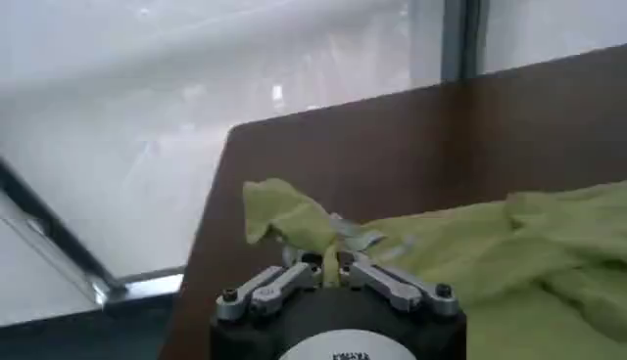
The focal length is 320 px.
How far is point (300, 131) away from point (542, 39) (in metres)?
0.62

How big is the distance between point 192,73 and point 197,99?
0.06 meters

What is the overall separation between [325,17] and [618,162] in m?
0.56

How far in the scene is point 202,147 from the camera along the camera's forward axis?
84.3 cm

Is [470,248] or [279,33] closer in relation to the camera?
[470,248]

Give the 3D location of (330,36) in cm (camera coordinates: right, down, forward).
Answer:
(4.2, -31.6, 70.9)

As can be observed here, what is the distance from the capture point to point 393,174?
0.44 m

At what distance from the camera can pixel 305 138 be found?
56.0 cm

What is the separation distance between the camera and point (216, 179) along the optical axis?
0.51 m

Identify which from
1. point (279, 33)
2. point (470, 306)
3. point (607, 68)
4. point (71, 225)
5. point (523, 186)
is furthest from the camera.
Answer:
point (71, 225)

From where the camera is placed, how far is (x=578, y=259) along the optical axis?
11.26 inches

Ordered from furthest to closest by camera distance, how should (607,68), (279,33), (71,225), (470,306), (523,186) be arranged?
(71,225) > (279,33) > (607,68) > (523,186) > (470,306)

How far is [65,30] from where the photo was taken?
26.24 inches

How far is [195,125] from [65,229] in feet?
1.92

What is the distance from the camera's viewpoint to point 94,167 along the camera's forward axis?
0.86m

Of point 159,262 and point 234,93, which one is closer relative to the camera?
point 234,93

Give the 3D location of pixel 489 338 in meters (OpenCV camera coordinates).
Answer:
(0.144, 0.129, 0.260)

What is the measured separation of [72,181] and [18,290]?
1.908 ft

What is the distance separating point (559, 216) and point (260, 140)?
44.5cm

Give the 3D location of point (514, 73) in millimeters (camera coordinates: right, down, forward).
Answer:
(376, -197, 593)

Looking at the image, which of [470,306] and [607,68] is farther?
[607,68]

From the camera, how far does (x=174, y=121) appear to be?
0.80 meters

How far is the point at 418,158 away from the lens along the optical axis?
0.46 metres
